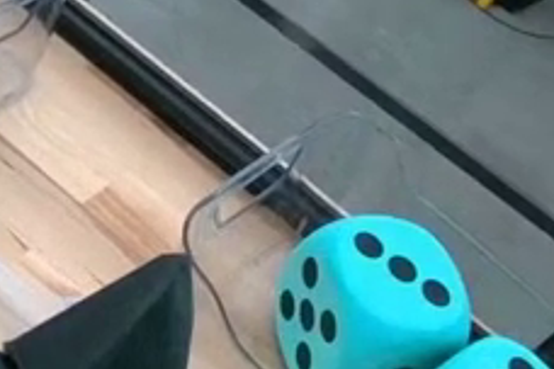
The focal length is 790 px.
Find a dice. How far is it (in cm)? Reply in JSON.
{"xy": [370, 297], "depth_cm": 39.8}
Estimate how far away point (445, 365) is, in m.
0.39
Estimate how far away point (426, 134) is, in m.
2.17
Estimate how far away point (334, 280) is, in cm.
40.7
